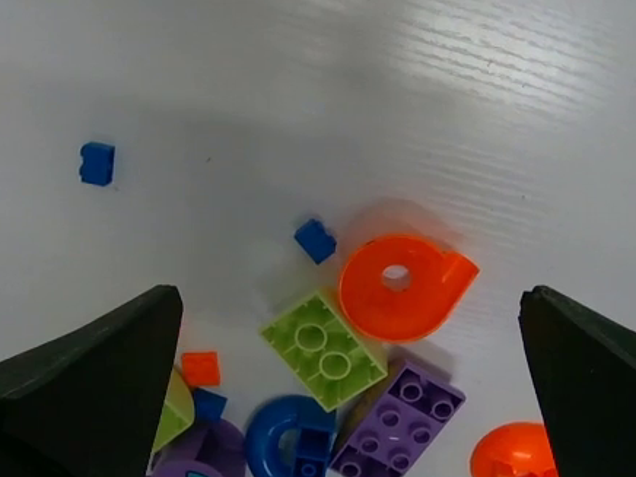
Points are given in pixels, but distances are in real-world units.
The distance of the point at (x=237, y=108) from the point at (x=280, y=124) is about 1.8 cm.
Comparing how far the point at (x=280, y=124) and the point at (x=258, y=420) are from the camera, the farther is the point at (x=258, y=420).
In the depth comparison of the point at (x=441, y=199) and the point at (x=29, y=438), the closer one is the point at (x=29, y=438).
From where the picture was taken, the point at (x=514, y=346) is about 25.3 cm away.
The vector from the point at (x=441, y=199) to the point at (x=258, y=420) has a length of 13.1 cm.
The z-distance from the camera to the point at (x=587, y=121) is 21.8 cm.
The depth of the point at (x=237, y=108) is 22.8 cm.
